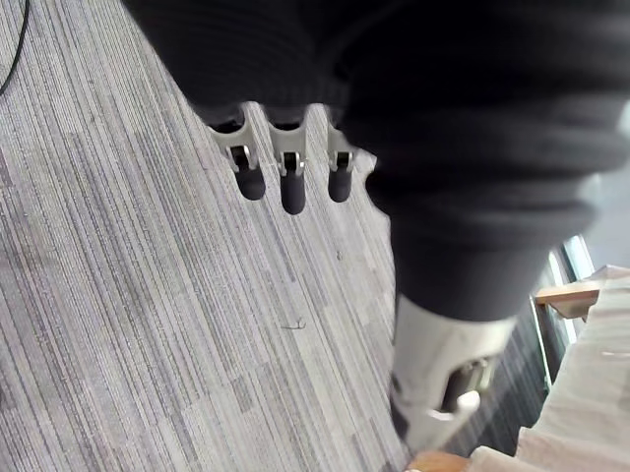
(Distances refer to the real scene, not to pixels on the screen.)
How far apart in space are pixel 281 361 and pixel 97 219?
453mm

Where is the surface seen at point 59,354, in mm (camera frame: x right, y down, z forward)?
(-404, 168, 450)

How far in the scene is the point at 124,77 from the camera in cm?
59.4

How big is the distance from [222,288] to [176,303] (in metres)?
0.092

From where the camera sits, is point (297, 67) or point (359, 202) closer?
point (297, 67)

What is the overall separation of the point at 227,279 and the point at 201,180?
0.225 m

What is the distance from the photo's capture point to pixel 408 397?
2.85 inches

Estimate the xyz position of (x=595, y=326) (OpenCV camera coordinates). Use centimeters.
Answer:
(91.5, 27.8, 100.1)

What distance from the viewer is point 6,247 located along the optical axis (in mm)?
437

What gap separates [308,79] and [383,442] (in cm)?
95.2

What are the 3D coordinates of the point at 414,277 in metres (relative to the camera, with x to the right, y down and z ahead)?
(0.019, 0.007, 0.061)

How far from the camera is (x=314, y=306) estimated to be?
76.6cm

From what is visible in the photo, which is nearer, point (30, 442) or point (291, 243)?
point (30, 442)

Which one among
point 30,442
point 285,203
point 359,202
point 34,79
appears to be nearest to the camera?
point 285,203

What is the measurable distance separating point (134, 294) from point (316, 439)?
505 mm

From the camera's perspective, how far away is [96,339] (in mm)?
481

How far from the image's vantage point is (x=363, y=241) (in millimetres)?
951

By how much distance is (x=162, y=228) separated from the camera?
1.893ft

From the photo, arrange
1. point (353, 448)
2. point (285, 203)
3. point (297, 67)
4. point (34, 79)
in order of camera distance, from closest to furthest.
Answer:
point (297, 67) → point (285, 203) → point (34, 79) → point (353, 448)

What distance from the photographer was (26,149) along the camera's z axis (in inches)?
18.74

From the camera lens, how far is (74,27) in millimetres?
558

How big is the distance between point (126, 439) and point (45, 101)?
22.97 inches

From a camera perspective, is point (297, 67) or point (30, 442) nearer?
point (297, 67)
